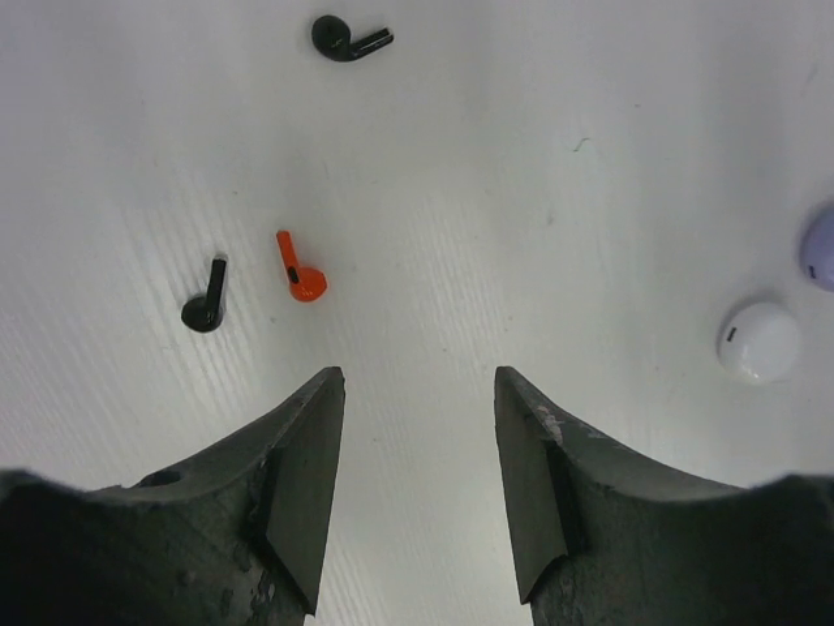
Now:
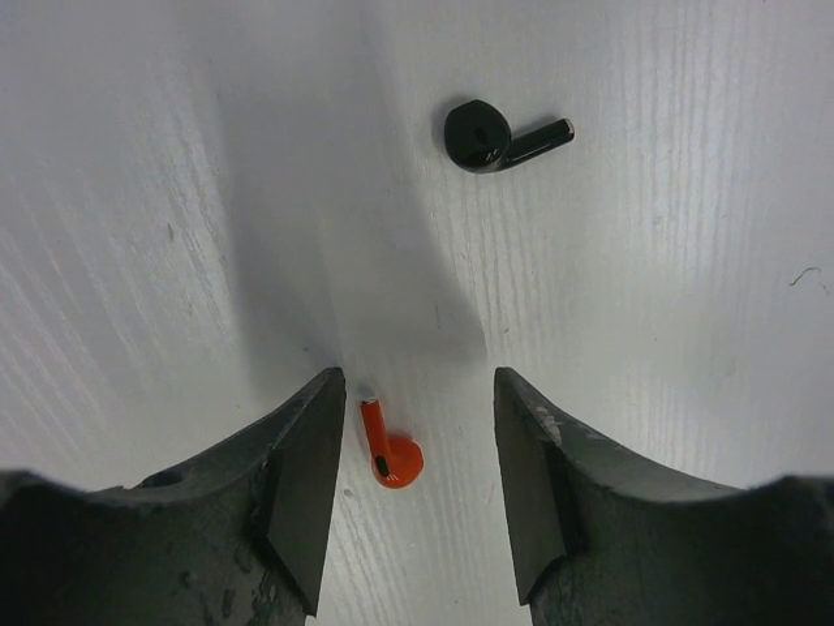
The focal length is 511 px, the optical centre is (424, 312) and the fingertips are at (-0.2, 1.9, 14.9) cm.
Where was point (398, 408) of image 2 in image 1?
[303, 238]
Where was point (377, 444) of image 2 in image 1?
[289, 259]
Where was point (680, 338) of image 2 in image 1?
[505, 191]
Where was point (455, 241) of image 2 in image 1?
[328, 111]
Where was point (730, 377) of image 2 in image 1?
[551, 226]
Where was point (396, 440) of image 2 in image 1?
[305, 268]
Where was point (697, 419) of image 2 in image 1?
[531, 279]
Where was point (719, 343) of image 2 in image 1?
[535, 196]
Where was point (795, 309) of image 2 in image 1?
[584, 170]
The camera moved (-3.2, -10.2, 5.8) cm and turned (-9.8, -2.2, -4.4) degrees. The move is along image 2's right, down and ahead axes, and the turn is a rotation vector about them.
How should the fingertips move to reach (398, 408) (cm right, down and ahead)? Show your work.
Same point in image 1: (303, 238)
Lens distortion: small
With the camera's turn undone = (303, 238) rotated by (9.8, 2.2, 4.4) degrees = (329, 138)
Shift in y = 138 - 408 = -270 px
Pixels from centre = 138 - 312 = -174 px
Depth = (focal length × move down - pixels from centre × move ahead) / shift = (511 × (-10.2) - (-174) × 5.8) / (-270) = (-5212.2 - (-1009.2)) / (-270) = -4203 / (-270) = 15.6 cm
Right of the camera = (x - centre x) × depth / focal length = (398 - 424) × 15.6 / 511 = -0.8 cm
Down from the camera = (y - centre y) × depth / focal length = (408 - 312) × 15.6 / 511 = 2.9 cm
Offset = (right, down, depth) - fingertips = (-0.8, 2.9, 15.6) - (-0.2, 1.9, 14.9) = (-0.6, 1.0, 0.7) cm
Between the fingers? maybe
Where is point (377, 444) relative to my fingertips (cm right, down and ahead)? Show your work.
Same point in image 1: (289, 259)
Lens distortion: small
With the camera's turn undone = (289, 259) rotated by (9.8, 2.2, 4.4) degrees = (313, 159)
Shift in y = 159 - 444 = -285 px
Pixels from centre = 159 - 312 = -153 px
Depth = (focal length × move down - pixels from centre × move ahead) / shift = (511 × (-10.2) - (-153) × 5.8) / (-285) = (-5212.2 - (-887.4)) / (-285) = -4324.8 / (-285) = 15.2 cm
Right of the camera = (x - centre x) × depth / focal length = (377 - 424) × 15.2 / 511 = -1.4 cm
Down from the camera = (y - centre y) × depth / focal length = (444 - 312) × 15.2 / 511 = 3.9 cm
Offset = (right, down, depth) - fingertips = (-1.4, 3.9, 15.2) - (-0.2, 1.9, 14.9) = (-1.2, 2.0, 0.3) cm
Between the fingers? maybe
